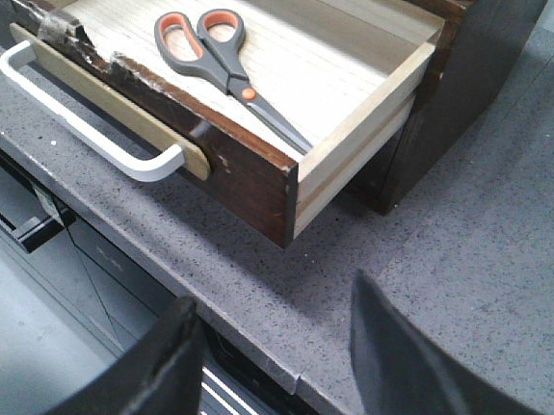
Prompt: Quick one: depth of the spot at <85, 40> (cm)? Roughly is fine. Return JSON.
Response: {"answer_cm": 31}

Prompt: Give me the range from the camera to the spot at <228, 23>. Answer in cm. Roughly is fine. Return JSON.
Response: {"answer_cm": 41}

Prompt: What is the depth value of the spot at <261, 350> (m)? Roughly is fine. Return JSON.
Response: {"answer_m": 0.36}

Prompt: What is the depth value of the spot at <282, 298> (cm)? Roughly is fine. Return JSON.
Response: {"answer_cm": 39}

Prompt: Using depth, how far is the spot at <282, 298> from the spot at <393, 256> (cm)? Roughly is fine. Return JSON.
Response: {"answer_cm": 11}

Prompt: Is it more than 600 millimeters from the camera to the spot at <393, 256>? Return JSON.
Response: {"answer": false}

